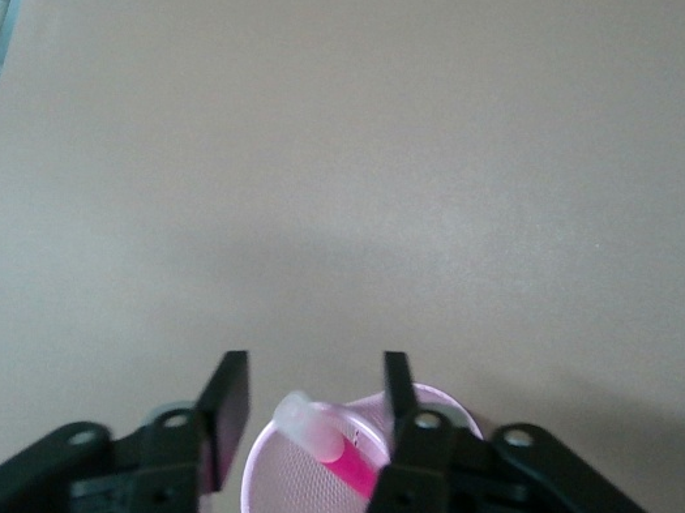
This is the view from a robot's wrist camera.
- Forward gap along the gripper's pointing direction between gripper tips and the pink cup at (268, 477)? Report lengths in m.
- 0.075 m from the fingertips.
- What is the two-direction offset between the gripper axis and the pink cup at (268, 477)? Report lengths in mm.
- The gripper should go 28 mm left and 76 mm down.
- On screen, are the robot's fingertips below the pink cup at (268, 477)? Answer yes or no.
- No.
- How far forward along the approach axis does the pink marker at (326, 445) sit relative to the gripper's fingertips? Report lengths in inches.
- Around 1.7 in forward.
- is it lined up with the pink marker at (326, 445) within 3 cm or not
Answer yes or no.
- No
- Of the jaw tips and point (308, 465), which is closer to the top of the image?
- The jaw tips are nearer the top of the image than point (308, 465).
